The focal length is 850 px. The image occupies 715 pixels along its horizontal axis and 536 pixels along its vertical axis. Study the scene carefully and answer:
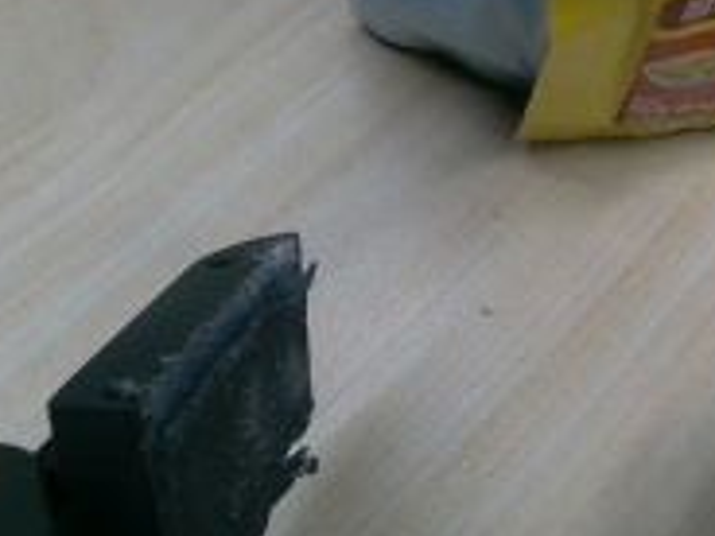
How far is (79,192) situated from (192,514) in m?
0.083

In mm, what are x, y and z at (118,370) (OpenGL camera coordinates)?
(-18, -8, -72)

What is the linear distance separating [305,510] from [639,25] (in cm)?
7.9

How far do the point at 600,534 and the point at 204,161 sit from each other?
85 millimetres

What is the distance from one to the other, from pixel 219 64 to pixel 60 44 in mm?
28

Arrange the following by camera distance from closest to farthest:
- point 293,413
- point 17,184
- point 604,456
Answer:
point 293,413, point 604,456, point 17,184

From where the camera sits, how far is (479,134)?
0.465 feet

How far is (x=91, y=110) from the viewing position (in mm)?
151

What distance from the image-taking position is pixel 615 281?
126 mm

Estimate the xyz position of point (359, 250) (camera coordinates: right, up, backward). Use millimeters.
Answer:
(1, 3, -134)

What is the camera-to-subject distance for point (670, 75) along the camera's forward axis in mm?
117

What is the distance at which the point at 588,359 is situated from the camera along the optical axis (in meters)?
0.121

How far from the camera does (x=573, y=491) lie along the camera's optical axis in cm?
11.3

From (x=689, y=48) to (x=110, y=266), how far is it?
91 mm

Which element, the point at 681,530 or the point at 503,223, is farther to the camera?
the point at 503,223

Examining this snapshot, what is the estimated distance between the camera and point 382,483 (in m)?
0.117

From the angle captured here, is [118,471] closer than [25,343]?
Yes

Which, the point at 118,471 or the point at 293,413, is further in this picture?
the point at 293,413

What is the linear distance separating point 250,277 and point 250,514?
2.2cm

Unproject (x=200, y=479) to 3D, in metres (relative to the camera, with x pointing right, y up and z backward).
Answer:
(-0.012, -0.017, -0.074)

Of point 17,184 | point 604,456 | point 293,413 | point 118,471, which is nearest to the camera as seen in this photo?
point 118,471

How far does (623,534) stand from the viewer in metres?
0.109

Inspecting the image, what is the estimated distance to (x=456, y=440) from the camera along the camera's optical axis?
11.8 centimetres
